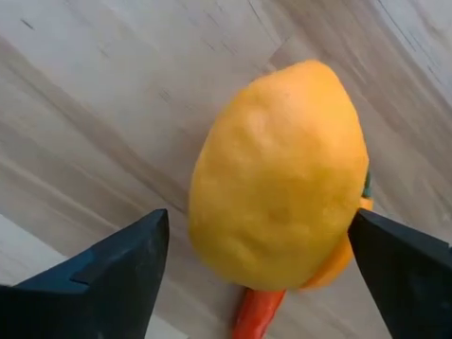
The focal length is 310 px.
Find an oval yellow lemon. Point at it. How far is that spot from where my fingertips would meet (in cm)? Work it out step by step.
Where the fingertips would meet: pixel (266, 222), depth ≈ 10.9 cm
Oval yellow lemon: pixel (277, 178), depth ≈ 8.6 cm
Ahead = object depth - fingertip depth = 8.6 - 10.9 = -2.3 cm
Right of the fingertips ≈ 0.1 cm
Down from the fingertips ≈ -1.6 cm
Straight-line distance = √(ahead² + right² + down²) = √((-2.3)² + 0.1² + (-1.6)²) = 2.8 cm
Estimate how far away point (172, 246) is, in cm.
13.5
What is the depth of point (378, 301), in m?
0.089
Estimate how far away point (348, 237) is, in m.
0.110
